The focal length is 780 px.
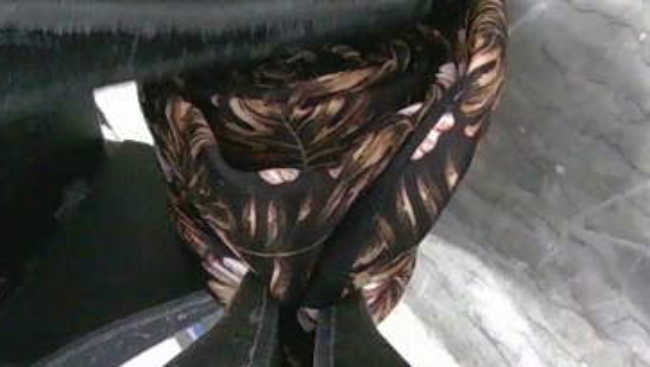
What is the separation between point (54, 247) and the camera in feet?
0.589

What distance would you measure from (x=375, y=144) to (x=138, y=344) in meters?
0.084

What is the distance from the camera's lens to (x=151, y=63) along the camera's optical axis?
0.121 metres

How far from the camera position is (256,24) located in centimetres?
12.4

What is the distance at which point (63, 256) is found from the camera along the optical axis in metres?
0.177

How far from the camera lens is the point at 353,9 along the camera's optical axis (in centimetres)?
12.9

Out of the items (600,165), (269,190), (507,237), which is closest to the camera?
(269,190)

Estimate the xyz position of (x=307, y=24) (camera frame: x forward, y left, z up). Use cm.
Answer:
(12.7, 0.3, 2.6)

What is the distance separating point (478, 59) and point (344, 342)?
4.9 cm

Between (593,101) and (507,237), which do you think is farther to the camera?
(507,237)

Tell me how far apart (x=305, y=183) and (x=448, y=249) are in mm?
83

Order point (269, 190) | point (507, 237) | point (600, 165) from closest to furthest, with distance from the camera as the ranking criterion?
point (269, 190), point (600, 165), point (507, 237)

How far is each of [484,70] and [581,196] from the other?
0.113ft

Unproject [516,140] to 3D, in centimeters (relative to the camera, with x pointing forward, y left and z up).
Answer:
(14.7, -3.6, 0.8)

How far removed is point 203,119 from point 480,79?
44 millimetres

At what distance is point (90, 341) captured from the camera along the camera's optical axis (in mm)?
161

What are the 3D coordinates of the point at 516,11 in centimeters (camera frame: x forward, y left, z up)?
(13.3, -3.3, 3.0)

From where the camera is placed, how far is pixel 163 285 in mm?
170

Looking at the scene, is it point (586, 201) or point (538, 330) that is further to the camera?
point (538, 330)

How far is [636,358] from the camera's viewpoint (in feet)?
0.468

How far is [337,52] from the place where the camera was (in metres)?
0.141

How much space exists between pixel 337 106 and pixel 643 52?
0.048 m

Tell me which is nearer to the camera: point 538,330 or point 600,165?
point 600,165
